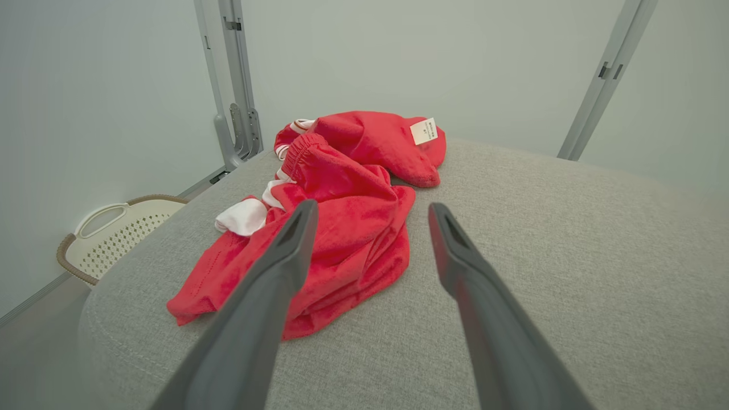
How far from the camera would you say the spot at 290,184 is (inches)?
9.6

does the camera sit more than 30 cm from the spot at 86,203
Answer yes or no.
yes

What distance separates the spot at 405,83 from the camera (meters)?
0.738

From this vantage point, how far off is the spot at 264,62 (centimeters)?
81.3

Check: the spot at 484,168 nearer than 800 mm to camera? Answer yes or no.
yes

